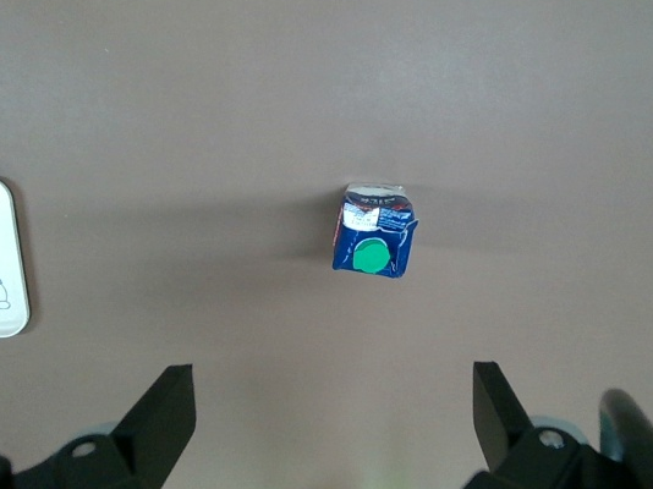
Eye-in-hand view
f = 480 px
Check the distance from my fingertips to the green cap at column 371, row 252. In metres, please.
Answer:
approx 0.267 metres
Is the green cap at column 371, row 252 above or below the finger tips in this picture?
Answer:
above
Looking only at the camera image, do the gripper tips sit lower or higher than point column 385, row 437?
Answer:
higher
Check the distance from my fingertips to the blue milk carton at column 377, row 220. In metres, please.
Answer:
approx 0.269 metres
